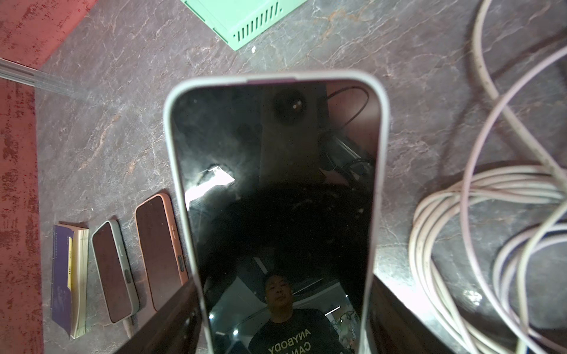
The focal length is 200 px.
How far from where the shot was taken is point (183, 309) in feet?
0.243

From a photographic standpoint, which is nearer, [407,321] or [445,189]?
[407,321]

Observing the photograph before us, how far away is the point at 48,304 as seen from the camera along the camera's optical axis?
0.454 metres

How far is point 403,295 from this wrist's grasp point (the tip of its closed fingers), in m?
0.133

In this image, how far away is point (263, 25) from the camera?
229 mm

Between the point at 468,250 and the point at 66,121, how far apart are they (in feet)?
2.339

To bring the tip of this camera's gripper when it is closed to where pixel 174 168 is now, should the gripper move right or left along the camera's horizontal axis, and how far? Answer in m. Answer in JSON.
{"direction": "left", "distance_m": 0.043}

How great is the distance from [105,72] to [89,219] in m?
0.273

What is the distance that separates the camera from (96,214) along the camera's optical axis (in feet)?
1.265

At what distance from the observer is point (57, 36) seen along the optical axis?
50.5 cm

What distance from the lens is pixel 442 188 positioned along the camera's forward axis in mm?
159

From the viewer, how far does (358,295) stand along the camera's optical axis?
0.089 meters

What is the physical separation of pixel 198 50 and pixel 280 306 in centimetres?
31.4

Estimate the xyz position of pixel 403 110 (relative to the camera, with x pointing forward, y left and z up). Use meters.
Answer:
(0.172, -0.107, 0.052)

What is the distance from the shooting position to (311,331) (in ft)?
0.307

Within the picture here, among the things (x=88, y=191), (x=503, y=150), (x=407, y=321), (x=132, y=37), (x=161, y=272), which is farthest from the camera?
(x=88, y=191)

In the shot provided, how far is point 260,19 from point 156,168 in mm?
248

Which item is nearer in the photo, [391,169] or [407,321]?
[407,321]

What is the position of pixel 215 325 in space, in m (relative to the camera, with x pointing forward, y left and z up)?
(0.091, 0.030, -0.065)

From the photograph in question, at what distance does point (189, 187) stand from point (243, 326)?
0.066 meters

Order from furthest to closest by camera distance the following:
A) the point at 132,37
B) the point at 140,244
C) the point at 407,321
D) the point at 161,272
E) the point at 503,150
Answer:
the point at 132,37 > the point at 140,244 > the point at 161,272 > the point at 503,150 > the point at 407,321

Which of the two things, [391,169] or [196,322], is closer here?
[196,322]

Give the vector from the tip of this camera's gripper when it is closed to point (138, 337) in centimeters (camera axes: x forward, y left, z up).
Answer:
(-3.5, 4.3, 0.5)

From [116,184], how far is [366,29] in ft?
1.435

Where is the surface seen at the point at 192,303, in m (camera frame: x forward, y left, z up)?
(0.080, 0.035, -0.049)

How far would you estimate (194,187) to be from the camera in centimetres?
8.3

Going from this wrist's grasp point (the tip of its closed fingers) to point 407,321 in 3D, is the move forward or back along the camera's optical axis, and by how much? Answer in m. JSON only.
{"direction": "back", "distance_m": 0.029}
